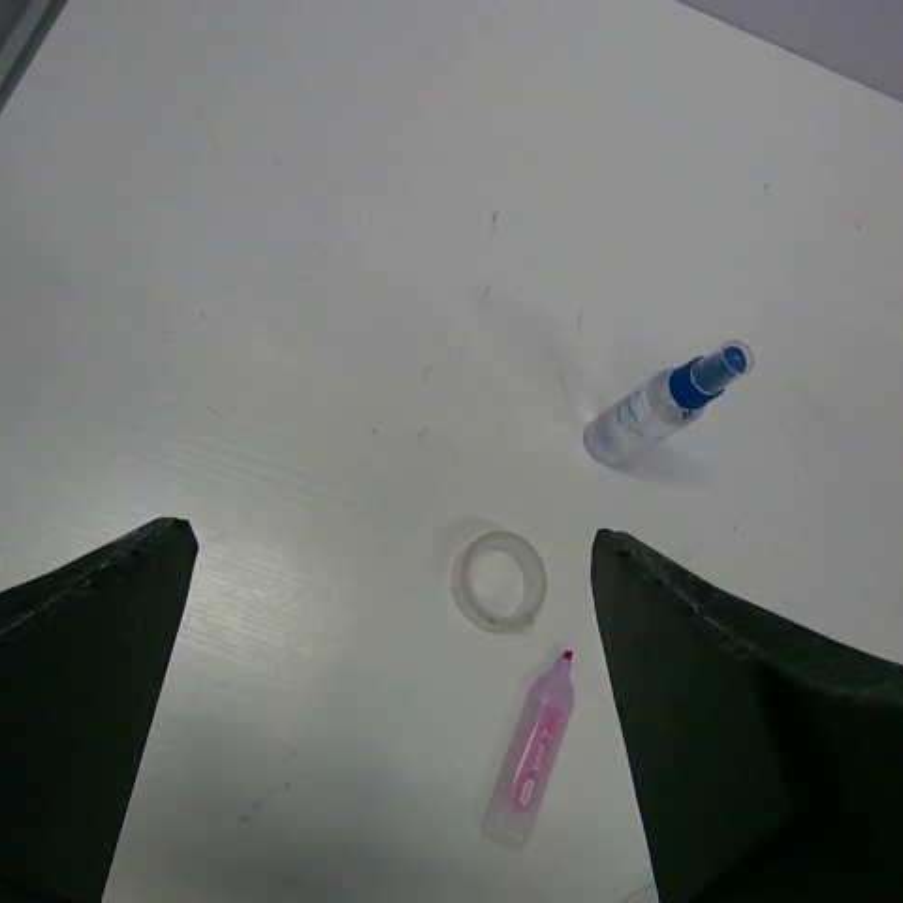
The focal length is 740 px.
[request] Right or left: which way to slide the gripper toward the bottle at (x=678, y=394)?
[reply] To center on the bottle at (x=678, y=394), the arm must translate right.
[request] Which way is the pink highlighter at (x=523, y=779) from the fingertips, left or right, and how far?
[reply] The off-center distance of the pink highlighter at (x=523, y=779) from the gripper centerline is 6.1 cm right.
[request] What is the remaining forward travel for the fingers to reach the bottle at (x=678, y=394)?
[reply] The along-axis distance from the fingertips to the bottle at (x=678, y=394) works out to 17.3 cm.
[request] From where this photo was taken, how far away is the pink highlighter at (x=523, y=779)?
[reply] Along the camera's viewing axis, the pink highlighter at (x=523, y=779) is 38.3 cm out.
